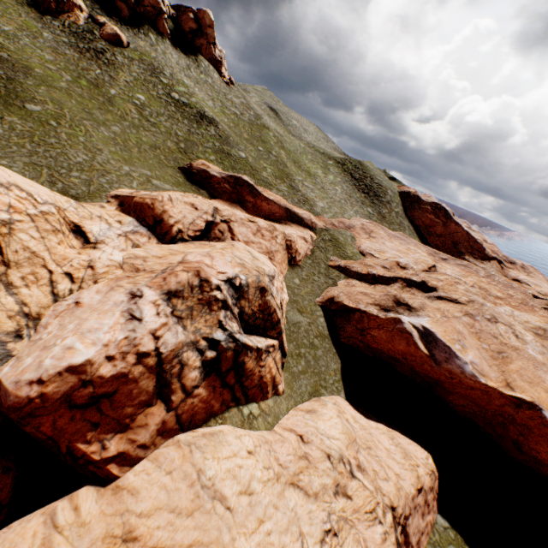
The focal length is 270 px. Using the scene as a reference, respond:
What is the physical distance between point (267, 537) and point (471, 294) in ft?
108

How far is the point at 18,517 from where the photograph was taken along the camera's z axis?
34.6 feet

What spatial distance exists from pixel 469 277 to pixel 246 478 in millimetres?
47160

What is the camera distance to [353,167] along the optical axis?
60.2 metres

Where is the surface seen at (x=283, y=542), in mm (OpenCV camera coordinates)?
(416, 11343, 11578)

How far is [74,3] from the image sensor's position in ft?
122

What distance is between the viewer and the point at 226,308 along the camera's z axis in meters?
15.9

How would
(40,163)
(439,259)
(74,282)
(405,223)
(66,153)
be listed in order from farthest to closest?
(405,223) → (439,259) → (66,153) → (40,163) → (74,282)

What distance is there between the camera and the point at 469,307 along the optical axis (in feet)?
98.4

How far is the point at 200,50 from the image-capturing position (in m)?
52.8

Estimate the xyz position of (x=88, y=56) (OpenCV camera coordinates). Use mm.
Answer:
(-23764, -27826, 35125)

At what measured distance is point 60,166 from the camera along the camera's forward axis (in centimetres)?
2208

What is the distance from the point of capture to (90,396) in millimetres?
11273

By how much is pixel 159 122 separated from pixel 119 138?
26.8 feet

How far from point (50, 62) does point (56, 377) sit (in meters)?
37.7

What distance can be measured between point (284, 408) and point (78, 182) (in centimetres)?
2352

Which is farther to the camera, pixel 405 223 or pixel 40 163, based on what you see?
pixel 405 223

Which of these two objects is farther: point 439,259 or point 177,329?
point 439,259

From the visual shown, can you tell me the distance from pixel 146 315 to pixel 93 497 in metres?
7.44

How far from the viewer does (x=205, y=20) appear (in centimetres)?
5097

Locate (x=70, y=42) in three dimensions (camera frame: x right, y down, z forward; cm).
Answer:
(-2602, -2964, 3506)

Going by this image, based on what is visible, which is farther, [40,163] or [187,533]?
[40,163]

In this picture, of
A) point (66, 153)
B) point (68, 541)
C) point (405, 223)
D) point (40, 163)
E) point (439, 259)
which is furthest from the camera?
point (405, 223)
